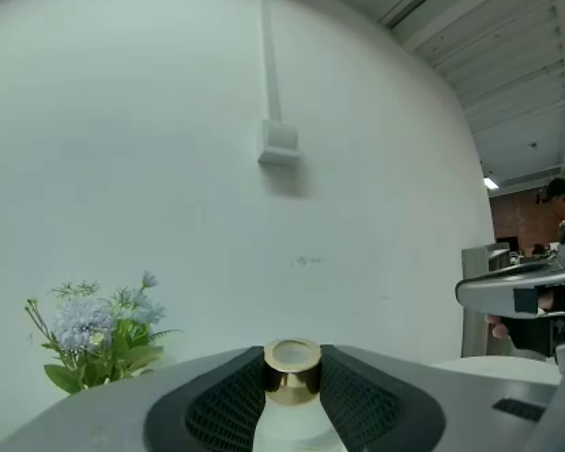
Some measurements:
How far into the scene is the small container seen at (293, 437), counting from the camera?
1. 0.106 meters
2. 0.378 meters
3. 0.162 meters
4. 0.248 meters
4.
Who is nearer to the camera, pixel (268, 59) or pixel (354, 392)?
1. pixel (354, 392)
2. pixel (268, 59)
1.
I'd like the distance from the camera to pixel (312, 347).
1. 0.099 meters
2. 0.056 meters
1.
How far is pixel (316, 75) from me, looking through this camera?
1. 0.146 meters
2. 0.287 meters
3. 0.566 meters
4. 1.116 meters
3.
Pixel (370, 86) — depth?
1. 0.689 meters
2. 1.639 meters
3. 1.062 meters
1.
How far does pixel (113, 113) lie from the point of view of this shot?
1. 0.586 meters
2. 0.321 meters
2.
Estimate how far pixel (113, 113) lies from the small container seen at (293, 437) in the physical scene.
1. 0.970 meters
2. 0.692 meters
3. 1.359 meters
2.
